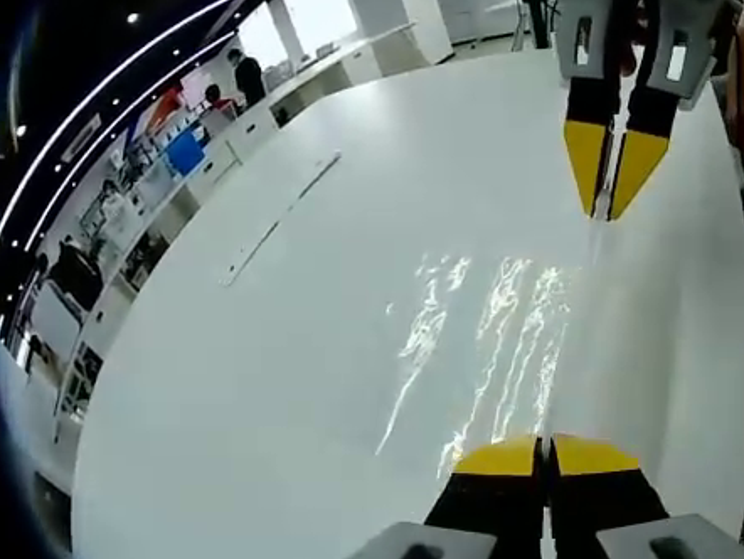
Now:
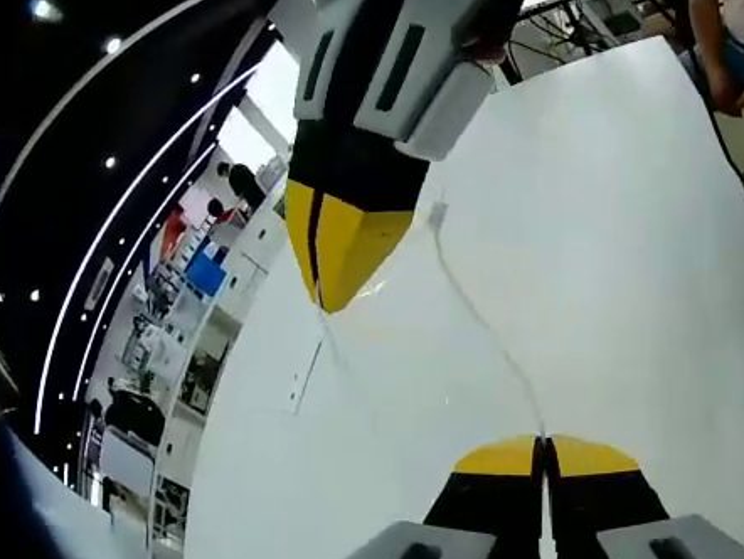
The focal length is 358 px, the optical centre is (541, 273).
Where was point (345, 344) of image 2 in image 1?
[300, 231]
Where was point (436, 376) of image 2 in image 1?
[383, 273]
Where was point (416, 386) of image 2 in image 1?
[359, 279]
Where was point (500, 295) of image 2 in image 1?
[472, 212]
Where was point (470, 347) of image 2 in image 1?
[426, 252]
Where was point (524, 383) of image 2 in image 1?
[472, 295]
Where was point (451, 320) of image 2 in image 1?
[415, 226]
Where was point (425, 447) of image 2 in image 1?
[348, 340]
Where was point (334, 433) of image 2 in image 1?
[260, 313]
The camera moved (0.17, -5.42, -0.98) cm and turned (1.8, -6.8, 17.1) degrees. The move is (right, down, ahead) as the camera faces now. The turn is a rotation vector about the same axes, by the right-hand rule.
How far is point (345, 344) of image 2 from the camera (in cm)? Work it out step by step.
Match in image 1: (300, 231)
Lens distortion: too large to triangulate
Depth ≈ 44.8 cm
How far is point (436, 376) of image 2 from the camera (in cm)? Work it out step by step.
Match in image 1: (383, 273)
Lens distortion: too large to triangulate
Depth ≈ 33.2 cm
